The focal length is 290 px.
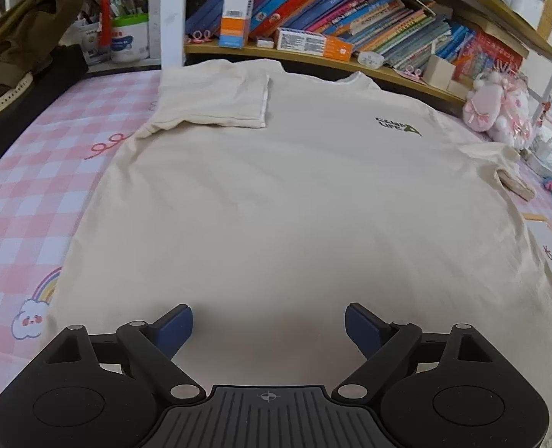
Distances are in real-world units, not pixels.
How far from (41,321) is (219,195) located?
6.59 inches

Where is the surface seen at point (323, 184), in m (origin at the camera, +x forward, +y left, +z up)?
(0.260, -0.044, 0.037)

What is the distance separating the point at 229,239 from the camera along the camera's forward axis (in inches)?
7.90

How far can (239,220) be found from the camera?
21.4 centimetres

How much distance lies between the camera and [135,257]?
177 mm

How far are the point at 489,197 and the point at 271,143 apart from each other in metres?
0.304

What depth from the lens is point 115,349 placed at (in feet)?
0.262

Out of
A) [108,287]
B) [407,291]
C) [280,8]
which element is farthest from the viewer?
[280,8]

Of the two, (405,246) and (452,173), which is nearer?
(405,246)

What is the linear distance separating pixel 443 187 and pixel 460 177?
6.2 centimetres

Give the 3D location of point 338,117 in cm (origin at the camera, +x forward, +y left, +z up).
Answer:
(36.9, -8.7, 14.8)

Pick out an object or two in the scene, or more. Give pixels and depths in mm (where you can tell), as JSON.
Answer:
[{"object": "cream cotton T-shirt", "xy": [269, 189], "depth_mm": 243}, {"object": "pink checked tabletop", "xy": [13, 204]}]

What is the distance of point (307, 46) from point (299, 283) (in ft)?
1.518

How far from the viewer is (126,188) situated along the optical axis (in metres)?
0.220

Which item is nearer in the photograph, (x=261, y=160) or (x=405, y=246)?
(x=405, y=246)

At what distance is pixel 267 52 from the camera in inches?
17.69

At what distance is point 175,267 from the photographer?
0.585 feet

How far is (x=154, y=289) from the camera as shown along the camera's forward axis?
0.165 metres
